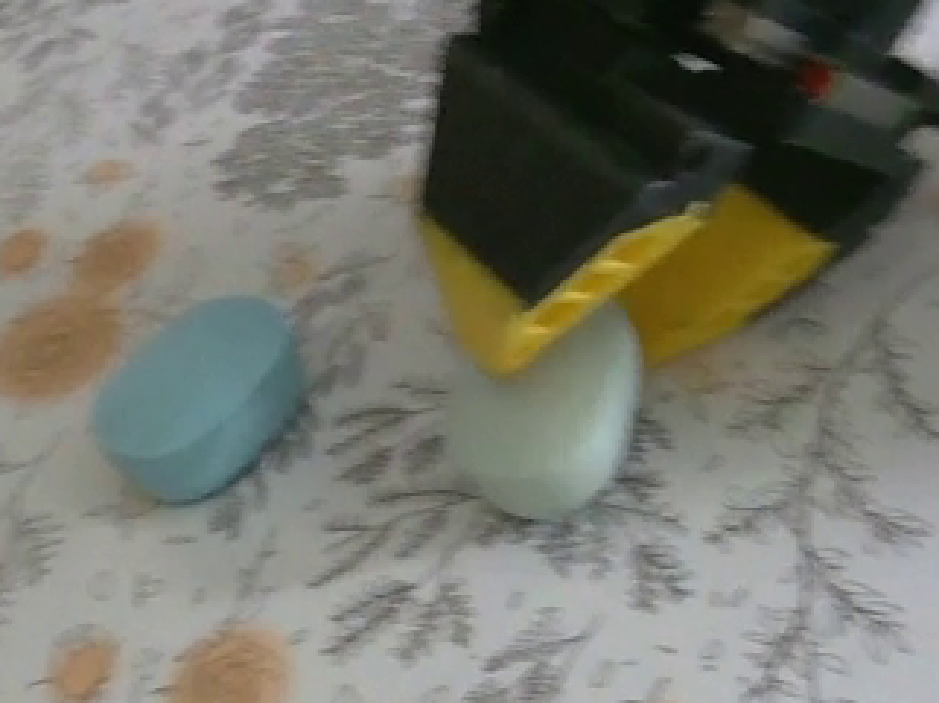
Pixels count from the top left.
Was the camera aimed too far left to have the blue blob centred?
no

Were the blue blob exchanged with an item placed at the very middle of the picture, in which direction, left or right, would the blue blob be carried?
right

